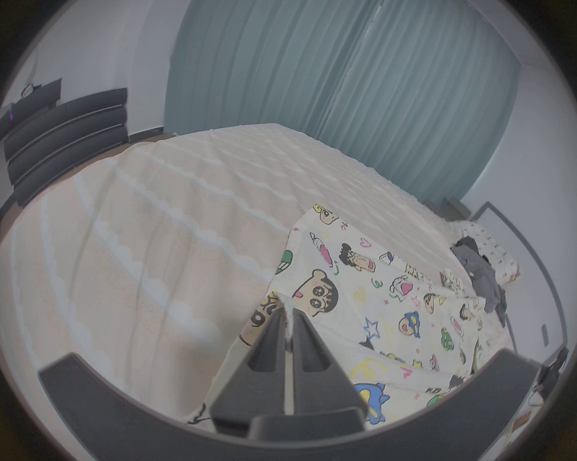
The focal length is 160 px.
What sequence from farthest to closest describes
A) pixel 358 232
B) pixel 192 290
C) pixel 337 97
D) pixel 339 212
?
pixel 337 97 → pixel 339 212 → pixel 358 232 → pixel 192 290

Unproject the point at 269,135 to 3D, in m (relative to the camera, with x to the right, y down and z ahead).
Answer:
(-0.078, -0.413, 0.613)

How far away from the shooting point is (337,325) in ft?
0.395

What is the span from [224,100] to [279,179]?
1458 millimetres

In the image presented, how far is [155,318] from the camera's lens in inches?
3.42

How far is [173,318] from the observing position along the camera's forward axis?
94 mm

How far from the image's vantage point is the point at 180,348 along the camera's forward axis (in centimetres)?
8.1

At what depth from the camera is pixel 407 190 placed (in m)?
1.265

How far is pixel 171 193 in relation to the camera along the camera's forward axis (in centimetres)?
18.5

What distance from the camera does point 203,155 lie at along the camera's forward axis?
0.293 meters

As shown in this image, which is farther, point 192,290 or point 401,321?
point 401,321

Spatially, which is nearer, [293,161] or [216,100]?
[293,161]

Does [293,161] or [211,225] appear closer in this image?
[211,225]

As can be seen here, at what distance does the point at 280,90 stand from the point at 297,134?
0.560m

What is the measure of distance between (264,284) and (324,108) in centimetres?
137.6

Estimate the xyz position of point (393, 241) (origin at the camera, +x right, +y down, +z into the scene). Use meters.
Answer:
(0.240, 0.025, 0.311)

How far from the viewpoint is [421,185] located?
1.203 meters

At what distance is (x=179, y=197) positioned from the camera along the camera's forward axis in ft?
0.610

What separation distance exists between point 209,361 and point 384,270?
0.818 feet

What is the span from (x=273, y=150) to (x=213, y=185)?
30.2 centimetres

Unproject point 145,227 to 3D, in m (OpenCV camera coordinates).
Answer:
(-0.156, -0.003, 0.135)

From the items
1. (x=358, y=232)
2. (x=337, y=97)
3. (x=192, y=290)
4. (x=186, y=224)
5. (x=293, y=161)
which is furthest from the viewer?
(x=337, y=97)

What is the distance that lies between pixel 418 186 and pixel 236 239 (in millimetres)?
1761
